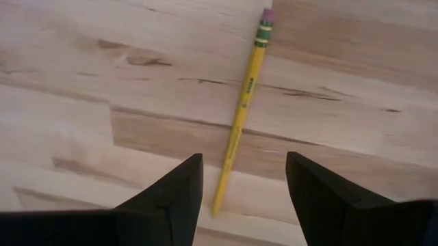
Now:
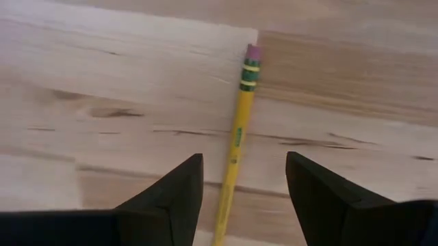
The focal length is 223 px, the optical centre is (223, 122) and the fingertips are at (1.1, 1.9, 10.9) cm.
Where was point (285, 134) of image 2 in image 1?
[287, 86]
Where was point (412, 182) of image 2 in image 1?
[381, 130]
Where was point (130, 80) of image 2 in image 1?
[164, 33]
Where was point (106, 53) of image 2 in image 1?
[145, 9]
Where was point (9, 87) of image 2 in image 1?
[65, 36]
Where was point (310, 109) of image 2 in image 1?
[308, 66]
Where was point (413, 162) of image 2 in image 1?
[383, 113]
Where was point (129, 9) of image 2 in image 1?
out of view
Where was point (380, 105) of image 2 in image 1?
[363, 65]
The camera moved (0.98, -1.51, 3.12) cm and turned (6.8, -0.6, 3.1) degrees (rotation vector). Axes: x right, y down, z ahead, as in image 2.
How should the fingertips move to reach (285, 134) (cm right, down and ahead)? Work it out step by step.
Same point in image 1: (287, 86)
Lens distortion: small
Without the rotation = (287, 86) rotated by (-6.8, 0.6, -3.1) degrees = (287, 109)
Parallax in y = 109 − 134 = -25 px
Pixels from centre = 109 − 122 = -13 px
Depth = (focal length × move down − pixels from centre × move ahead) / parallax = (223 × (-1.51) − (-13) × 3.12) / (-25) = (-336.73 − (-40.56)) / (-25) = -296.17 / (-25) = 11.8 cm
Right of the camera = (x − centre x) × depth / focal length = (285 − 223) × 11.8 / 223 = 3.3 cm
Down from the camera = (y − centre y) × depth / focal length = (134 − 122) × 11.8 / 223 = 0.6 cm
Offset = (right, down, depth) − fingertips = (3.3, 0.6, 11.8) − (1.1, 1.9, 10.9) = (2.2, -1.3, 0.9) cm
Between the fingers? maybe
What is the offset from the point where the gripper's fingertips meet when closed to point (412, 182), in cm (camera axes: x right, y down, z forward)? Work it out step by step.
Same point in image 1: (381, 130)
Lens distortion: small
Without the rotation = (381, 130) rotated by (-6.8, 0.6, -3.1) degrees = (387, 148)
Parallax in y = 148 − 182 = -34 px
Pixels from centre = 148 − 122 = 26 px
Depth = (focal length × move down − pixels from centre × move ahead) / parallax = (223 × (-1.51) − 26 × 3.12) / (-34) = (-336.73 − 81.12) / (-34) = -417.85 / (-34) = 12.3 cm
Right of the camera ≈ 10.6 cm
Down from the camera ≈ 3.3 cm
Offset = (right, down, depth) − fingertips = (10.6, 3.3, 12.3) − (1.1, 1.9, 10.9) = (9.5, 1.4, 1.4) cm
Between the fingers? no
